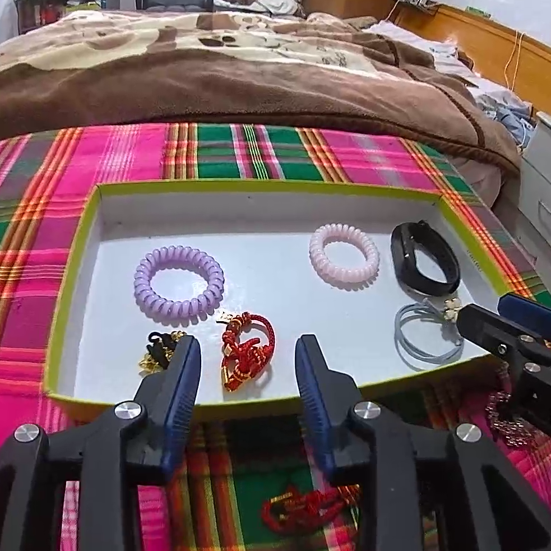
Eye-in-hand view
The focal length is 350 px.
[request] Hit the black wristband sideways toward the nearest side edge of the frame. Which way is that, right or left?
[A] right
[B] left
[reply] A
[request] Measuring each object's horizontal distance from the right edge of the image, which is farther, the black wristband or the red knotted charm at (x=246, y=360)?
[A] the red knotted charm
[B] the black wristband
[reply] A
[request] Suppose the image is rotated 180 degrees. Which of the black wristband or the red knotted charm would end up nearer the bottom edge?
[A] the red knotted charm
[B] the black wristband
[reply] B
